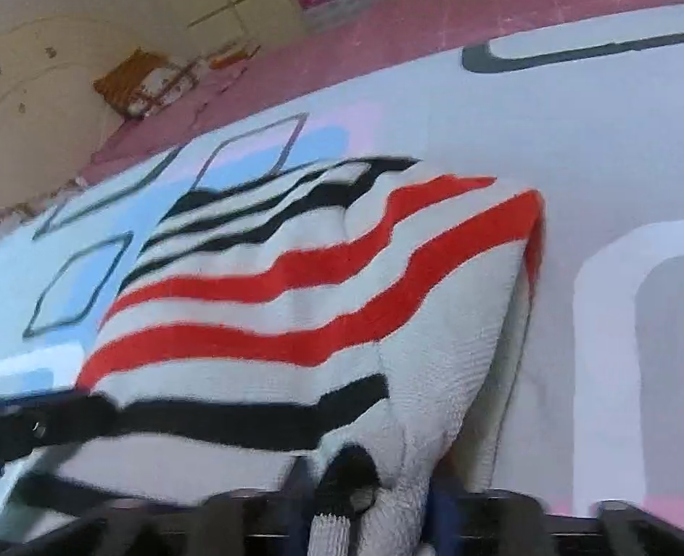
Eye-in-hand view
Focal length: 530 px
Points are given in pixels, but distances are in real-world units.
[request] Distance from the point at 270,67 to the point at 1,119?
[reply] about 92.2 cm
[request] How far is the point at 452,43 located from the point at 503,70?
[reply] about 85.9 cm
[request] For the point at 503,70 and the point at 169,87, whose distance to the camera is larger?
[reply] the point at 169,87
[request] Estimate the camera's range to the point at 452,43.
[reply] about 115.1 cm
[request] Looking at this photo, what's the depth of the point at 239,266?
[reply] about 25.7 cm
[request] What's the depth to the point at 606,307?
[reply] about 19.8 cm
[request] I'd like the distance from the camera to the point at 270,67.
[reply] about 179.0 cm
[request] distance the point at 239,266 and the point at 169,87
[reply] about 189.5 cm
